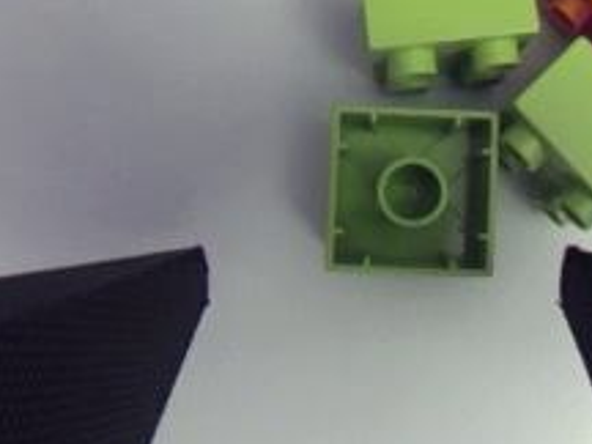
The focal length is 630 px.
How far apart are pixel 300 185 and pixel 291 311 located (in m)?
0.03

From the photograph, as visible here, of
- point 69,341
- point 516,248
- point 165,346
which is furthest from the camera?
point 516,248

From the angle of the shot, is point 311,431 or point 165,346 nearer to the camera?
point 165,346

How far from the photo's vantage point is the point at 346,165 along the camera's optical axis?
0.407 ft

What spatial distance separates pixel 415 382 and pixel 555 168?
0.06 m

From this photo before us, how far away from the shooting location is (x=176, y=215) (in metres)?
0.14

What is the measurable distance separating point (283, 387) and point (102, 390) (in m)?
0.07

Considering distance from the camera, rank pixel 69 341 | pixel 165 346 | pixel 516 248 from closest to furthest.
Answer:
pixel 69 341
pixel 165 346
pixel 516 248

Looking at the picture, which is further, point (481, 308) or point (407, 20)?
point (481, 308)

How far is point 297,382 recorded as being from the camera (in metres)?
0.14

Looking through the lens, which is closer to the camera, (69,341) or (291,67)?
(69,341)

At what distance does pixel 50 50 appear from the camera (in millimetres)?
148

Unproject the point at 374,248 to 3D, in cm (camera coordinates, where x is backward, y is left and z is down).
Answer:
(-12.5, -1.6, 0.5)

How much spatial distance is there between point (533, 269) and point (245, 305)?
0.07m

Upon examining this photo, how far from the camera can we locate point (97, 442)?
0.253ft

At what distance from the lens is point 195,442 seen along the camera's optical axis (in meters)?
0.15

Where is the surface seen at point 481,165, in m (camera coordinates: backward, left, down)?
(-0.117, -0.036, -0.010)

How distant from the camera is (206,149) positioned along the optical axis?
0.14 meters

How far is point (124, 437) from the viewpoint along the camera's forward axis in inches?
3.38

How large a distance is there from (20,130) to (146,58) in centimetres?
4.0

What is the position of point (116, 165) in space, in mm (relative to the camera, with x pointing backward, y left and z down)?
(-146, 43, -12)

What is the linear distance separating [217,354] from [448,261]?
0.06 m

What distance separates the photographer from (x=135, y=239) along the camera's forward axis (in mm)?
146
